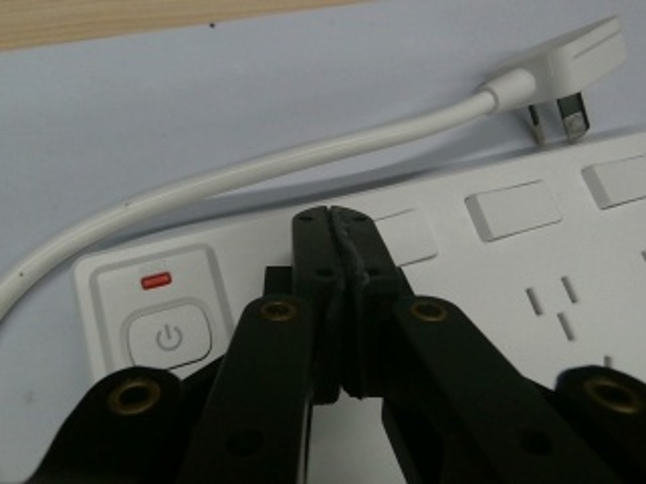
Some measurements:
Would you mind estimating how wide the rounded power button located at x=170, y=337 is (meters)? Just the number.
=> 0.018
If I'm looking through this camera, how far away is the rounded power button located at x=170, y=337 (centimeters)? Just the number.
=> 9.8
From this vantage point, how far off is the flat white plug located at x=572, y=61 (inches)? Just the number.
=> 5.5
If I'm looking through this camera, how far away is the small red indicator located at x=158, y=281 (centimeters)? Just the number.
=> 10.2
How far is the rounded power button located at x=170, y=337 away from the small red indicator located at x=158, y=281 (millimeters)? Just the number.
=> 13
